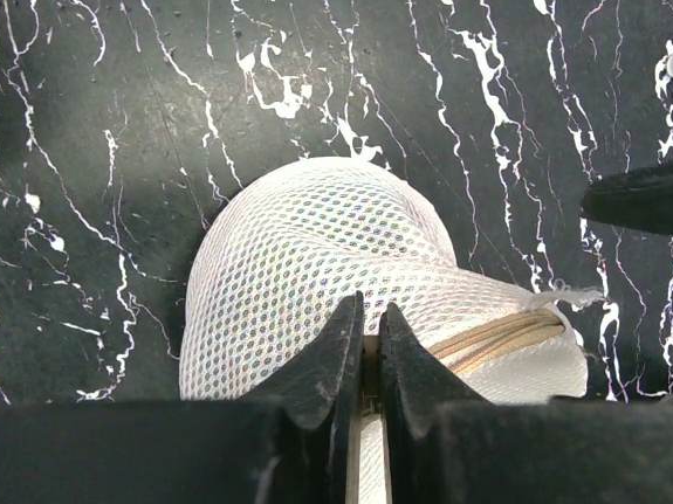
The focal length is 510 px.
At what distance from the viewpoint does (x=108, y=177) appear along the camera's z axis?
25.8cm

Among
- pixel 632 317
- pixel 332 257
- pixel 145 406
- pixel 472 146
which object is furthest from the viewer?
pixel 632 317

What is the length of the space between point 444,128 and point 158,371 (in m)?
0.216

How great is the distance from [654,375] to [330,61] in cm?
36.3

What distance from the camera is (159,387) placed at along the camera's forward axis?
0.282 m

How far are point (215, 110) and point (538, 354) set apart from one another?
197 millimetres

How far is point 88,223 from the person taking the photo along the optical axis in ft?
0.849

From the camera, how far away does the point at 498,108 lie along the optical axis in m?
0.317

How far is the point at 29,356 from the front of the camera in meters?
0.260

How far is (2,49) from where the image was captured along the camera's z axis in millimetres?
237

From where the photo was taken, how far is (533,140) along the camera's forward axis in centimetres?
32.9

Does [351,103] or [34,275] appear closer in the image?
[34,275]

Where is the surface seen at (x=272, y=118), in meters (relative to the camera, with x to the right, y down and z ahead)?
(-0.034, -0.072, 0.277)

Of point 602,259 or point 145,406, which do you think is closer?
point 145,406

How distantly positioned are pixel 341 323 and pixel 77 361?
20.1 centimetres

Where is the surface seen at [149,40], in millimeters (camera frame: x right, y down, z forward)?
(-91, -104, 253)

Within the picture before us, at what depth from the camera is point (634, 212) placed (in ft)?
0.493

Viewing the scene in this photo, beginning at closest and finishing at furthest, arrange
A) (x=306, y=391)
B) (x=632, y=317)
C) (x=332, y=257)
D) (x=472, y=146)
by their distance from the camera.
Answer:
(x=306, y=391) → (x=332, y=257) → (x=472, y=146) → (x=632, y=317)

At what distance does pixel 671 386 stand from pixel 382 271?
0.379 meters

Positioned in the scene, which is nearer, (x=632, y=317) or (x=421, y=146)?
(x=421, y=146)

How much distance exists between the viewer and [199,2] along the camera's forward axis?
25.7 cm

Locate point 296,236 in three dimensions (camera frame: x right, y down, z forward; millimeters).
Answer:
(-15, -6, 197)

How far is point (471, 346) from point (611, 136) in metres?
0.276
